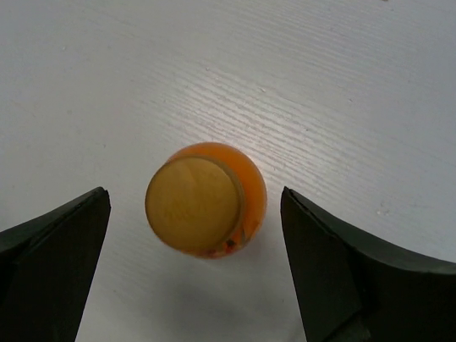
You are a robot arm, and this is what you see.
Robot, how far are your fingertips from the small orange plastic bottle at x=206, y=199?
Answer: approx. 2.1 cm
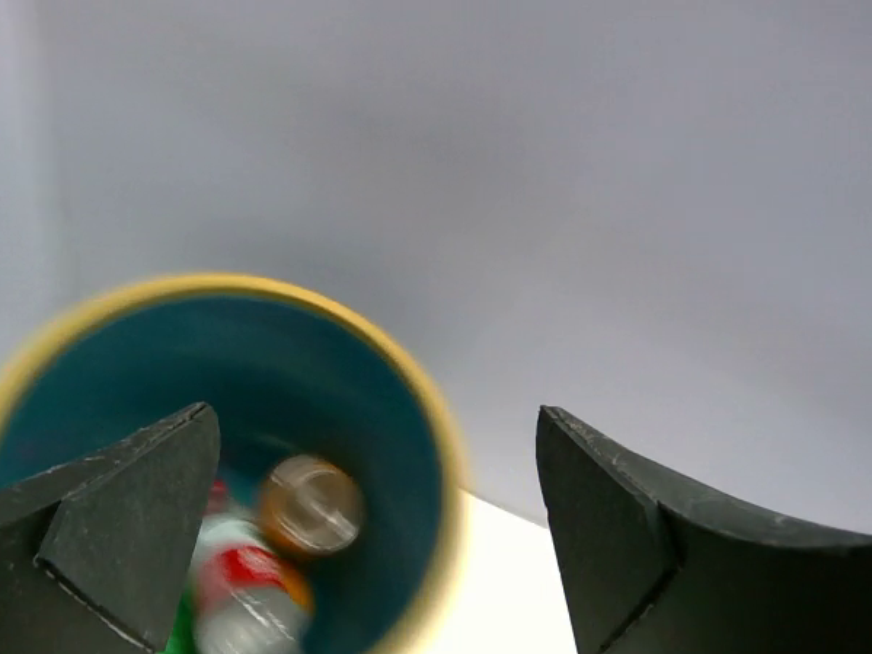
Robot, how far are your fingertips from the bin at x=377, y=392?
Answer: approx. 22.2 cm
